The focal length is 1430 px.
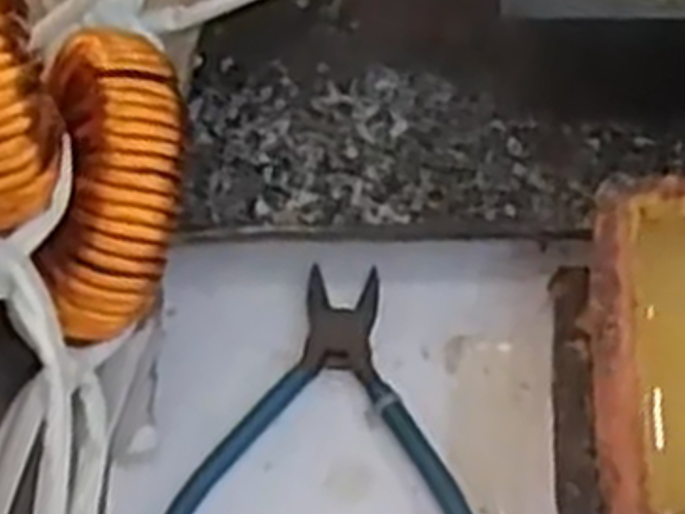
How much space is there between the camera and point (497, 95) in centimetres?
59.3

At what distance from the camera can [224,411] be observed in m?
0.546

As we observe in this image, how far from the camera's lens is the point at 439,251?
0.564m

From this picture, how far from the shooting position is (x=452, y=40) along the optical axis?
59.3 cm

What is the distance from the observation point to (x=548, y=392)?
0.537m

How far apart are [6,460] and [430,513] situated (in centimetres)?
15.3

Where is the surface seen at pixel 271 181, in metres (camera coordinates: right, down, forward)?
(-0.028, -0.031, 0.593)

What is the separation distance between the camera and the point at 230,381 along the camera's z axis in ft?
1.805

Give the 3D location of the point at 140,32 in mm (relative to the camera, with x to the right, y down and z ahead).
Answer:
(-75, -85, 552)

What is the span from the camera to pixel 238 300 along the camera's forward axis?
564 mm

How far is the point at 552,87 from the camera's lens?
1.917 feet

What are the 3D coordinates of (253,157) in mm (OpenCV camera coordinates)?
(-36, -41, 598)

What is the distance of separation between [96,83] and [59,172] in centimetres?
5.4

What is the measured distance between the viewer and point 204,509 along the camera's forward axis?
532 millimetres
